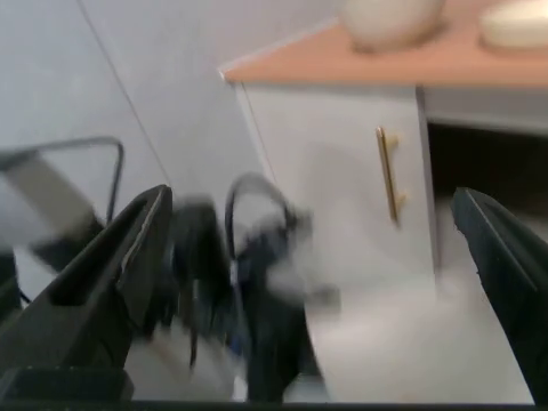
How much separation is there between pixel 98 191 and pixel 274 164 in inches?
13.78

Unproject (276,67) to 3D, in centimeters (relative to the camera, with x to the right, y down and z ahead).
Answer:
(0.5, -21.7, 58.8)

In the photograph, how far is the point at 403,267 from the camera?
0.642 meters

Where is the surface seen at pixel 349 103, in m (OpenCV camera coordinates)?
(0.108, -0.145, 0.524)

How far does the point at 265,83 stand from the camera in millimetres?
659

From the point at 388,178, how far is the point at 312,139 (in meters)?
0.178

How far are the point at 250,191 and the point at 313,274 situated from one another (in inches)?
11.00

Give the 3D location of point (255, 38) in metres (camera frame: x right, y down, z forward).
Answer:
(-0.038, -0.338, 0.753)

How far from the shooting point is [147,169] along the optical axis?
0.729 meters

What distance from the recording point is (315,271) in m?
0.943

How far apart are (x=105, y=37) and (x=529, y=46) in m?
0.601

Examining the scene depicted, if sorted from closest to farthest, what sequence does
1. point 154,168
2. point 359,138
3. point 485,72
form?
point 485,72, point 359,138, point 154,168

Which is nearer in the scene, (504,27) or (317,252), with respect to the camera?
(504,27)

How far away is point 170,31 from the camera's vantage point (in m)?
0.667

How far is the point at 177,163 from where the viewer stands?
0.754 meters

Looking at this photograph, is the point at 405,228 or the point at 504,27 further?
the point at 405,228

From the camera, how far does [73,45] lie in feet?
1.980

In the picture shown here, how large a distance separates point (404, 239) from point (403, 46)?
0.292 metres

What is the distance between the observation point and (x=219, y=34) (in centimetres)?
71.4

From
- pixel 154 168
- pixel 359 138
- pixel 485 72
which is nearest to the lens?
pixel 485 72

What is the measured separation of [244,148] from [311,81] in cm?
29.7

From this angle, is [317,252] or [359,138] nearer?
[359,138]

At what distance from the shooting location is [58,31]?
0.587 m
